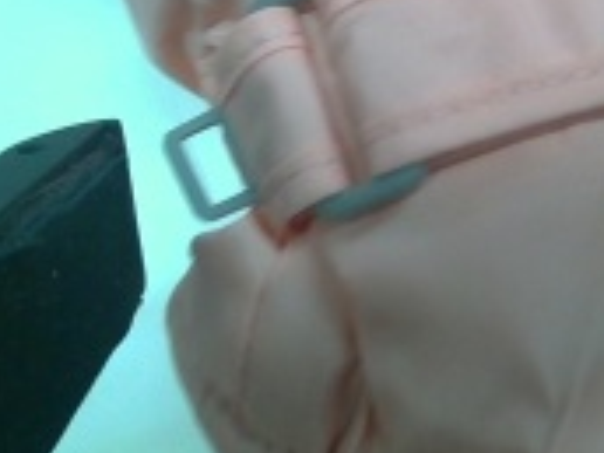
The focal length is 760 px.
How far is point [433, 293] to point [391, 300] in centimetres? 0.4
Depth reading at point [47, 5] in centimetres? 17.9
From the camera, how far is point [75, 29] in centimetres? 17.8
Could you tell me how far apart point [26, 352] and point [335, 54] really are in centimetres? 4.1
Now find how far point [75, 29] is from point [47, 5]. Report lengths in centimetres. 0.8
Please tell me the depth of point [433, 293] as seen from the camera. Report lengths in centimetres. 7.3
